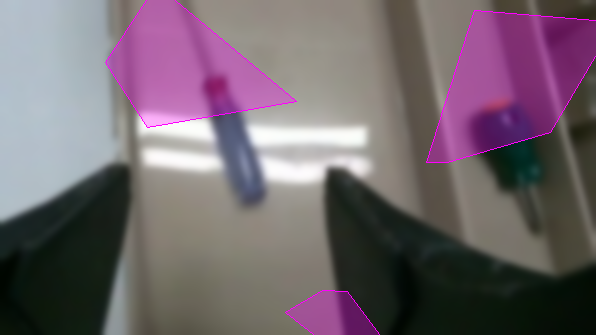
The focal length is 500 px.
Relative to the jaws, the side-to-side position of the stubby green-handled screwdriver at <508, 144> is 0.19 m right.
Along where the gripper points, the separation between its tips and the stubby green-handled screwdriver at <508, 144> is 0.12 m.
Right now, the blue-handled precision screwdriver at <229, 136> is 0.12 m from the gripper tips.
